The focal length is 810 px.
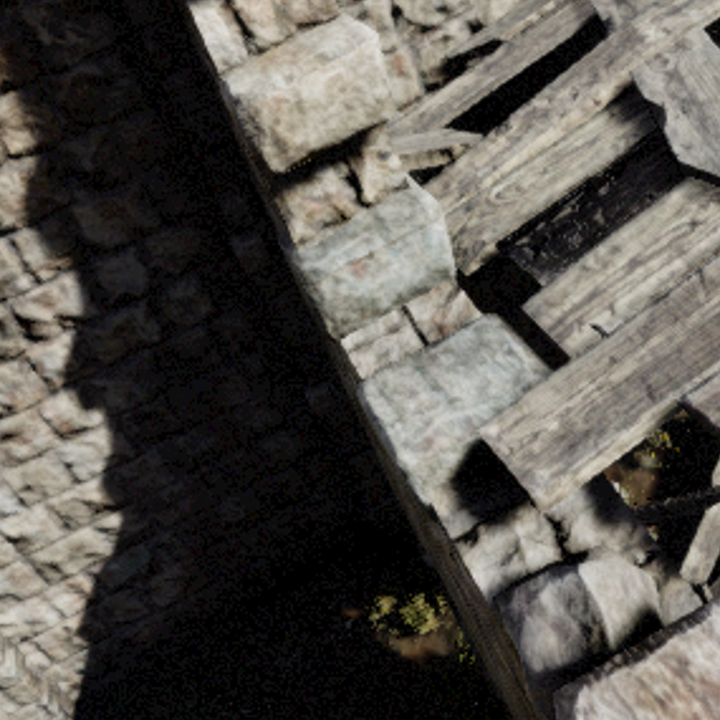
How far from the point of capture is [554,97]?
5040 millimetres

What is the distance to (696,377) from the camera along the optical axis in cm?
337

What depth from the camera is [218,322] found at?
6843 mm

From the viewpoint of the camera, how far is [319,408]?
7284 millimetres

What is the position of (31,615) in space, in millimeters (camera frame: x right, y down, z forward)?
(-3161, 2399, 7860)

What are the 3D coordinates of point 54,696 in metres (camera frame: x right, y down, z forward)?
(-3.08, 3.31, 8.32)

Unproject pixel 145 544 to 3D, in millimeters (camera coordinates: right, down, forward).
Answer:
(-2080, 1729, 7877)

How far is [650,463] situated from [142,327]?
4897 mm

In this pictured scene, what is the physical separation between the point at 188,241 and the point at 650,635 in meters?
4.57

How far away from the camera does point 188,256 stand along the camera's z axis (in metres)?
6.42

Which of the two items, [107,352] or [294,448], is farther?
[294,448]

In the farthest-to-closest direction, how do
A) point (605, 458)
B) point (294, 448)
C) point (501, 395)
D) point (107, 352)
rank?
point (294, 448), point (107, 352), point (501, 395), point (605, 458)

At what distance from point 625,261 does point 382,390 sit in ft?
4.36

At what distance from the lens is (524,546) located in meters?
3.62

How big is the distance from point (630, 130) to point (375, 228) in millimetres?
1588

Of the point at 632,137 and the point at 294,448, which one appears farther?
the point at 294,448

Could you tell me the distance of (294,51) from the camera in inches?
159

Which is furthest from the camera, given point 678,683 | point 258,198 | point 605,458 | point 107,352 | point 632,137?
point 107,352

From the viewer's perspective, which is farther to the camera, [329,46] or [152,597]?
[152,597]

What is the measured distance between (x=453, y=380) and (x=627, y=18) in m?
2.97

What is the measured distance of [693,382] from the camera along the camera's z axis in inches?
132

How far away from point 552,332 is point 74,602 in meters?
6.00

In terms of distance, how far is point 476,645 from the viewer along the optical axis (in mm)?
5820
